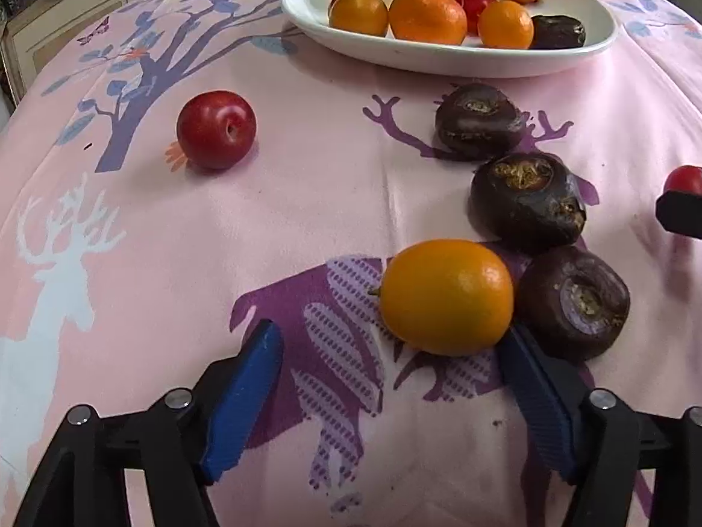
Of the loose orange and the white plate, which lies nearer to the camera?
the loose orange
depth from camera for the pink tablecloth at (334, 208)
Use centimetres. No need to be exact.
15 cm
Hey, how wide's the loose orange in centimetres? No need to be exact.
4 cm
